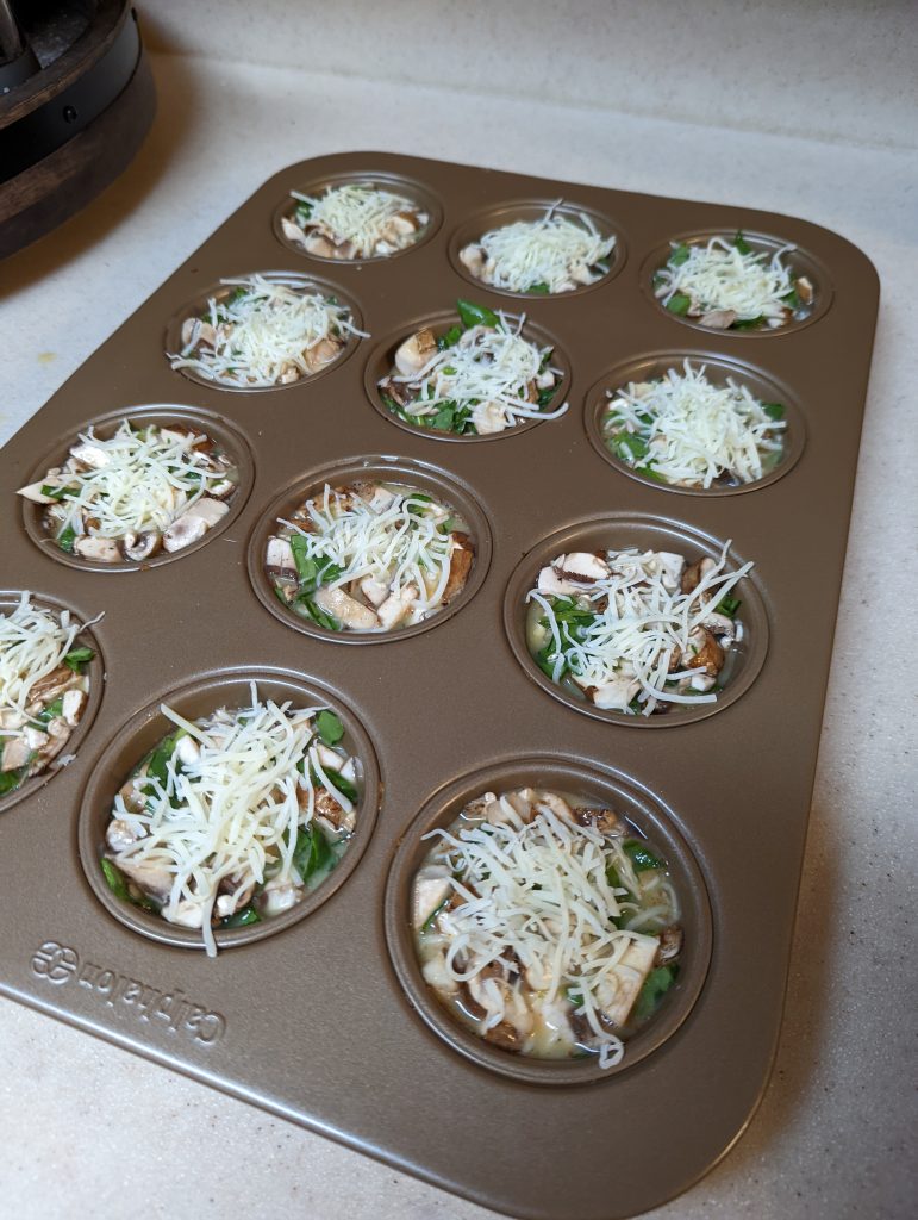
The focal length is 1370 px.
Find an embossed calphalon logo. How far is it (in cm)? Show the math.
Position in the image: (130, 995)
Edges: (32, 956), (222, 1033)
Size in the image = sqrt((222 - 32)^2 + (1033 - 956)^2) = 205 px
True size: about 4.4 cm
Depth = focal length * true size / size in the image = 1370 * 4.4 / 205 = 29.4 cm
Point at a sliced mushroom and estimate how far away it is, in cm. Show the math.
Position in the image: (625, 981)
Edges: (606, 1019), (649, 937)
Size in the image = sqrt((649 - 606)^2 + (1019 - 937)^2) = 93 px
True size: about 2.0 cm
Depth = focal length * true size / size in the image = 1370 * 2.0 / 93 = 29.5 cm
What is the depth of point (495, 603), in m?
0.363
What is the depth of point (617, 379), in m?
0.431
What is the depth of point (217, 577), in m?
0.373
